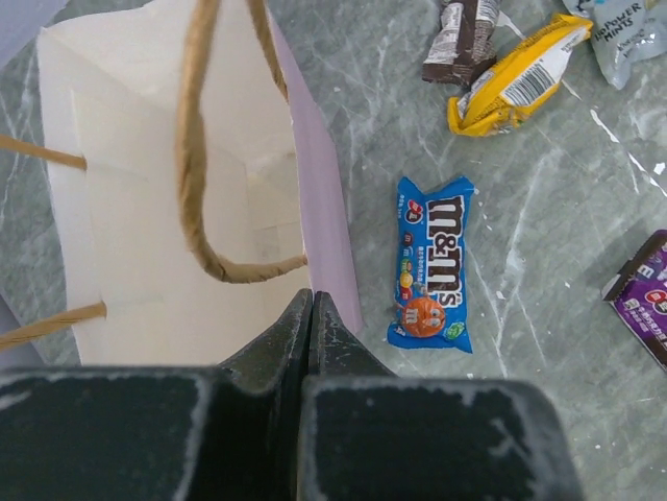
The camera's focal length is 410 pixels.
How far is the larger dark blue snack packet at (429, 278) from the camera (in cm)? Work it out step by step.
Physical size: about 11.5 cm
Edge pixels: (429, 346), (431, 193)
Size in the image = sqrt((431 - 429)^2 + (346 - 193)^2) = 153 px
Depth = focal length * physical size / size in the image = 410 * 11.5 / 153 = 30.8 cm
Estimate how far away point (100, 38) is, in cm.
14.8
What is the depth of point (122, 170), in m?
0.174
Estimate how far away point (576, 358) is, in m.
0.302
